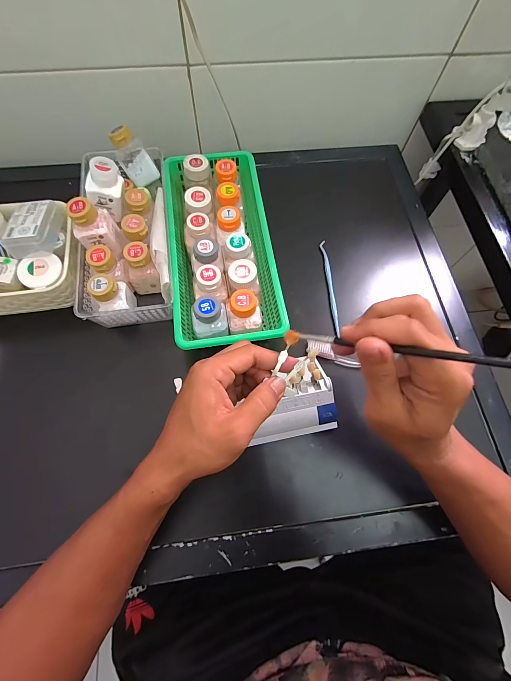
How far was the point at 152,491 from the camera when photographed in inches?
9.62

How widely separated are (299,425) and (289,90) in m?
0.560

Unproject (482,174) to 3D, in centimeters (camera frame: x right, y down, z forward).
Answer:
(34.6, -25.3, 47.0)

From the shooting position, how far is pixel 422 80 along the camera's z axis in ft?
1.706

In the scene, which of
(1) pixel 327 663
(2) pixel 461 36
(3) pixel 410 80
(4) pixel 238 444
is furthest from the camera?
(3) pixel 410 80

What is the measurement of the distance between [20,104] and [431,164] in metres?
0.713

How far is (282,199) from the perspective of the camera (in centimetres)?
58.0

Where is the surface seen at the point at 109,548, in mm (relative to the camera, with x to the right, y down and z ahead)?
(-115, 164, 244)

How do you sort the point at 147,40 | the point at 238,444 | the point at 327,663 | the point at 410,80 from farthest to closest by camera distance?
the point at 147,40
the point at 410,80
the point at 327,663
the point at 238,444

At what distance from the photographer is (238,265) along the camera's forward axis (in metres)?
0.371

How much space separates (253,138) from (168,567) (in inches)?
26.29

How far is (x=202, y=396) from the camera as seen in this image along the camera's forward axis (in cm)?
25.0

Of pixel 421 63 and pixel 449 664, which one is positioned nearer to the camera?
pixel 449 664

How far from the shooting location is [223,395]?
0.262 m

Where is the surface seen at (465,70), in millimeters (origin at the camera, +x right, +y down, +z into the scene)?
(346, -444, 508)

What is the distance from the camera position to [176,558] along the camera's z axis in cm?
32.1

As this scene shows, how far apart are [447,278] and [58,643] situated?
0.585m

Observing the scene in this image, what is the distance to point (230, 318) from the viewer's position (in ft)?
1.236

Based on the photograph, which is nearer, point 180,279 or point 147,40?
point 180,279

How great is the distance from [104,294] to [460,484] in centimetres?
40.0

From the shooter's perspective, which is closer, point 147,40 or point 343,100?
point 343,100

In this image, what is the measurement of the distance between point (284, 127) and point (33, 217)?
45.0 centimetres

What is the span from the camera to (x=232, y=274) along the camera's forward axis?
36.5 cm
